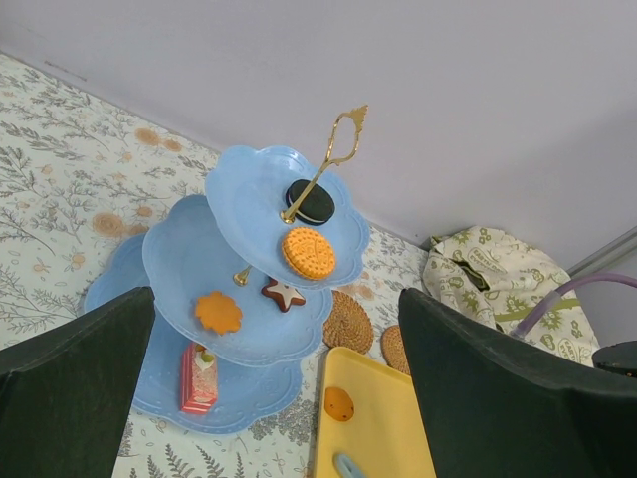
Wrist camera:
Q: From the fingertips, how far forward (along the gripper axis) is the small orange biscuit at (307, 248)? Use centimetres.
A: Around 14 cm.
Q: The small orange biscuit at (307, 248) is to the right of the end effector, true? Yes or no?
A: Yes.
